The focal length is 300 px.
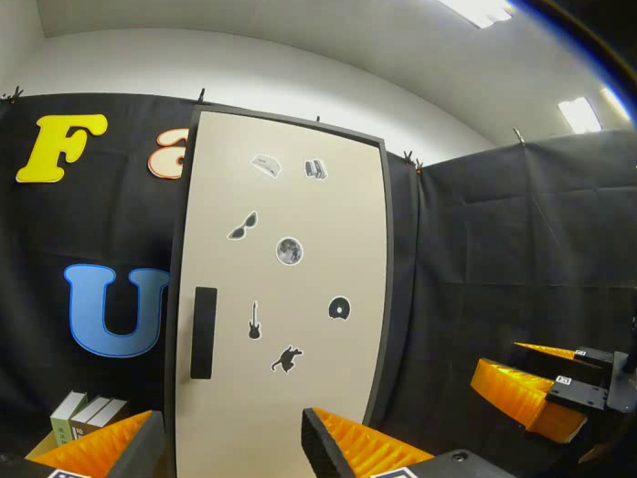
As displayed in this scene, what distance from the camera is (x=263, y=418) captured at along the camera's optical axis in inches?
16.00

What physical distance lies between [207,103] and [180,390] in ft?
3.635

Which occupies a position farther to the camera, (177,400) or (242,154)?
(242,154)

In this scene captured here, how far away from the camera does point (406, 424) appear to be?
1.070m

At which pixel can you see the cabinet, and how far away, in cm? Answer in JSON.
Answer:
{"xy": [278, 308], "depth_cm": 45.7}

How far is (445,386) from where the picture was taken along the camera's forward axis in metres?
1.048

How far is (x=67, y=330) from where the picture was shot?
55.2 cm

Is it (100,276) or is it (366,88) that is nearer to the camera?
(100,276)

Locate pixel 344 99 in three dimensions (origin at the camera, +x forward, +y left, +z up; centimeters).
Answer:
(135.0, -18.3, 80.6)

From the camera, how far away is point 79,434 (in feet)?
0.911

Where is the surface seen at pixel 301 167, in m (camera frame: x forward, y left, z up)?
(0.532, 0.026, 0.150)

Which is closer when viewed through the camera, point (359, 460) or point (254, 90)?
point (359, 460)

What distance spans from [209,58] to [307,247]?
4.098ft

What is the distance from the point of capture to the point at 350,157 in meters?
0.580

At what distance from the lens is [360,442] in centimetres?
10.0

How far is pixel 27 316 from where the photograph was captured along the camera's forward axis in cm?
48.3

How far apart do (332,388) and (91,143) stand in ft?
3.428

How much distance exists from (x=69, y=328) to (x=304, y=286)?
69.2 cm
